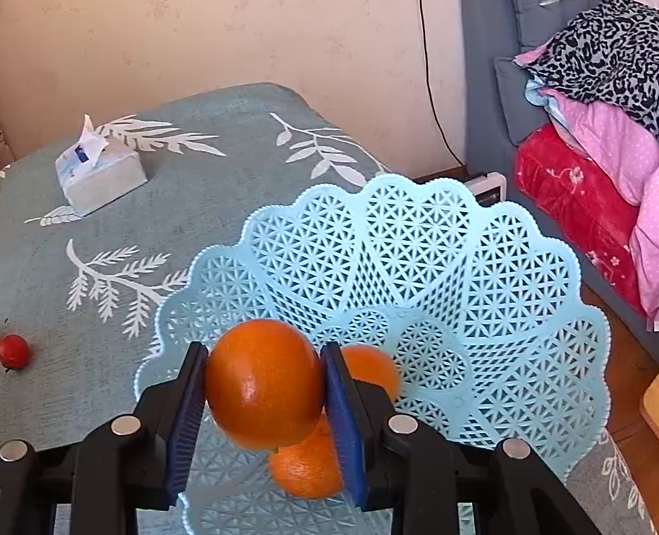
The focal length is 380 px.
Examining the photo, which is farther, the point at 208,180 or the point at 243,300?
the point at 208,180

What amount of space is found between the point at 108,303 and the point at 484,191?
4.092ft

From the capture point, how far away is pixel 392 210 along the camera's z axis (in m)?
0.231

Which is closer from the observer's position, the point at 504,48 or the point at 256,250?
the point at 256,250

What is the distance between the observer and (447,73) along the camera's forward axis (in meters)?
1.324

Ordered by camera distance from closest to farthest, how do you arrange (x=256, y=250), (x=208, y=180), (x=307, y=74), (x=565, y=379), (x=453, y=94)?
1. (x=565, y=379)
2. (x=256, y=250)
3. (x=208, y=180)
4. (x=307, y=74)
5. (x=453, y=94)

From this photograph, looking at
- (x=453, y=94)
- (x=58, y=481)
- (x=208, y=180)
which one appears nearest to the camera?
(x=58, y=481)

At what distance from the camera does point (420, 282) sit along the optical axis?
227 millimetres

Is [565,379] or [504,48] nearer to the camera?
[565,379]

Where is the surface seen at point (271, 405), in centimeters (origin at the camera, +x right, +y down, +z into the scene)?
(-1.5, 3.8, 9.9)

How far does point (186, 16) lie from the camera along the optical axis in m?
0.904

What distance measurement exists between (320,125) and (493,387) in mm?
372

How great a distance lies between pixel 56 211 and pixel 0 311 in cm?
16.1

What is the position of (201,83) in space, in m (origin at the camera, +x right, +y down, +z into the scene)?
(-0.381, -0.576, 1.046)

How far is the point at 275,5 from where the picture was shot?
0.982 m

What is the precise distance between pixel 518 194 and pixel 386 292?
131.2 cm

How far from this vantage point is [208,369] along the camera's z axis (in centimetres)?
10.6

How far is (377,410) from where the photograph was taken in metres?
0.089

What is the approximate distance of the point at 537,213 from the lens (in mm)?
1233

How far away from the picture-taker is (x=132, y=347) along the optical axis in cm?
22.8

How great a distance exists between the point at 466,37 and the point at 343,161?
1281 millimetres

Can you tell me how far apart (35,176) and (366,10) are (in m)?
1.139

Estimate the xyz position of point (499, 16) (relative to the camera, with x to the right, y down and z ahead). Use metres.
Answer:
(0.690, -0.917, 1.115)
